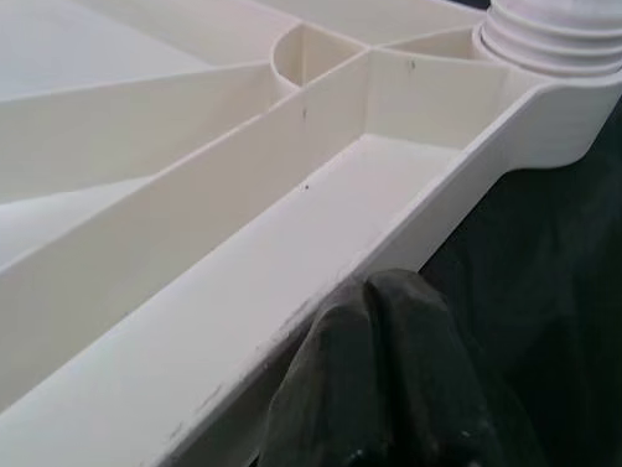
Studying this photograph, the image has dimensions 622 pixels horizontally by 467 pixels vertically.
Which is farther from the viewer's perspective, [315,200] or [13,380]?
[315,200]

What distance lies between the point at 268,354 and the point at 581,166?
144 mm

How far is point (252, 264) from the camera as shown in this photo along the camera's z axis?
139 mm

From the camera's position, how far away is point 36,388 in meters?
0.113

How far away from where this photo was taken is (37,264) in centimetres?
10.3

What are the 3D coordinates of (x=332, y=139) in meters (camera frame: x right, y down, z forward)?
(0.007, -0.031, 0.167)

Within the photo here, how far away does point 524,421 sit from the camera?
0.194 ft

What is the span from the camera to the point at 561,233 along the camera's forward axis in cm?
15.1

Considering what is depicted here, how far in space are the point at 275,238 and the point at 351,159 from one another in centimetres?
4.3

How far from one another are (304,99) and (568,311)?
9.6cm

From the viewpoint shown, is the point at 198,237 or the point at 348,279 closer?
the point at 348,279

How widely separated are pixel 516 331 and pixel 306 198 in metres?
0.073

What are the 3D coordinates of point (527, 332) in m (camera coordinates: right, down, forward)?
(0.055, 0.025, 0.125)

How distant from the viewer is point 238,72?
16.6 cm

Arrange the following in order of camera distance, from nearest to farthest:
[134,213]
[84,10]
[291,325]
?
[291,325], [134,213], [84,10]

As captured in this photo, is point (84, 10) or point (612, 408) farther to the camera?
point (84, 10)

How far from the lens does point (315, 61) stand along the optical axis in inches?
7.39

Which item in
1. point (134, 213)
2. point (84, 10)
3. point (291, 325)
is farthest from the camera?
point (84, 10)

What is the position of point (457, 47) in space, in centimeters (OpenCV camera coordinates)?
(5.1, -6.4, 17.4)

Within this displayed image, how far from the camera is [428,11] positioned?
0.631ft

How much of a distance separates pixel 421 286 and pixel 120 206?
0.237ft

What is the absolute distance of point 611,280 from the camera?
0.138m
